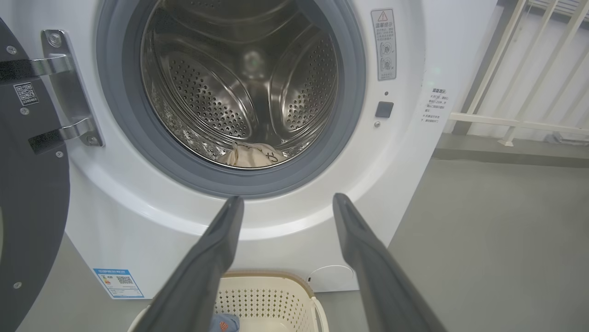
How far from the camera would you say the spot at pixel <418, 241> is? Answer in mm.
700mm.
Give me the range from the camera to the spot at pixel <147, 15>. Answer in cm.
24.9cm.
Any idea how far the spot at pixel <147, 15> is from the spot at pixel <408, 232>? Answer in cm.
83.2cm.
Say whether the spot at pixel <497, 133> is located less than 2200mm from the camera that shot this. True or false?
True.
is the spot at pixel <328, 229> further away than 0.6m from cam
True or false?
False.
